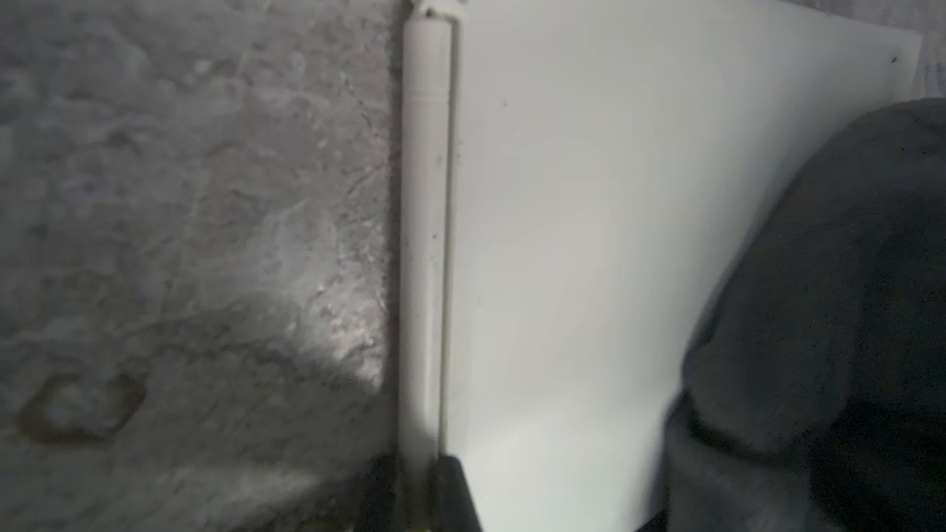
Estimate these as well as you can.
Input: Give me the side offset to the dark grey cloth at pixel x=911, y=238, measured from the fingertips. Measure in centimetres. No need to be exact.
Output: 14 centimetres right
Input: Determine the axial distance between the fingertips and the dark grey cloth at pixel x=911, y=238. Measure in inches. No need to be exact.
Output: About 2 inches
